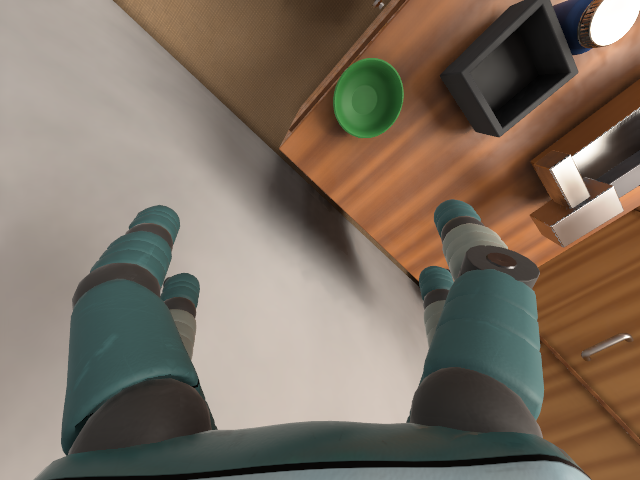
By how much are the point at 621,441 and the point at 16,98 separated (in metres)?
1.249

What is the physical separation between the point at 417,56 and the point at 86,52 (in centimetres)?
61.8

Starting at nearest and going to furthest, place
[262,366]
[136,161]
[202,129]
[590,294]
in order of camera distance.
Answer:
[262,366]
[136,161]
[202,129]
[590,294]

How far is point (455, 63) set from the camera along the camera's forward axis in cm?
32.2

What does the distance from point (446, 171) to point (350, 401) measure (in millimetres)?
392

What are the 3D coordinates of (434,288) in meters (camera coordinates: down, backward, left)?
(0.023, -0.122, -0.054)

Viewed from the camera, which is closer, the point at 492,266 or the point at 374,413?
the point at 492,266

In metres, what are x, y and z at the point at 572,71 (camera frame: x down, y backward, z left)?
(-0.194, -0.297, -0.290)

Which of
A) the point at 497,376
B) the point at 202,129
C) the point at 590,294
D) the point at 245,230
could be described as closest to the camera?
the point at 497,376

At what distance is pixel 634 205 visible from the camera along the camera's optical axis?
0.458m

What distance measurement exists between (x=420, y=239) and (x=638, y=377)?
0.681 meters

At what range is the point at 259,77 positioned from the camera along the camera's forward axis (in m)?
0.946

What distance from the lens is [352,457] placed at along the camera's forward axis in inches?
1.17

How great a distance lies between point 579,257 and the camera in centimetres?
85.9

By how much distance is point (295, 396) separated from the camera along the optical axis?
32.8 centimetres

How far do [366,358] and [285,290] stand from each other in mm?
221

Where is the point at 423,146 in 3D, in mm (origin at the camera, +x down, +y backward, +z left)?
(-142, -393, -158)

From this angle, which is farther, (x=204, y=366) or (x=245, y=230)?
(x=245, y=230)

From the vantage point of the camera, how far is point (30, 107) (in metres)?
0.321

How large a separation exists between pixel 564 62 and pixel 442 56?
0.431 feet

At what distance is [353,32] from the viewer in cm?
89.2

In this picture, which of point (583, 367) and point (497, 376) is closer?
point (497, 376)

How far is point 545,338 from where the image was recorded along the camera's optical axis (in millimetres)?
793
